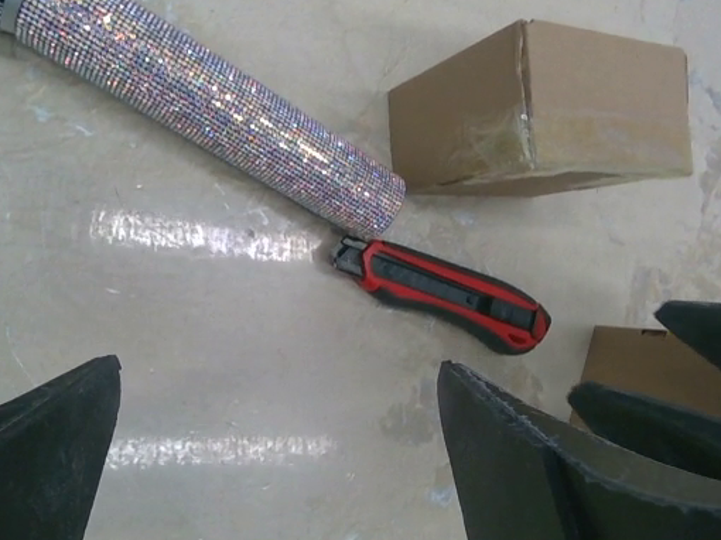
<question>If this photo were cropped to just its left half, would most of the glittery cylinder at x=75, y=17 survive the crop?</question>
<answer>yes</answer>
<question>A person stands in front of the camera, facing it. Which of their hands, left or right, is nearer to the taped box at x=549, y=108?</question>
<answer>left</answer>
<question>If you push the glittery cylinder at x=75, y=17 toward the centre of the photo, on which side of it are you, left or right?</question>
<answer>left</answer>
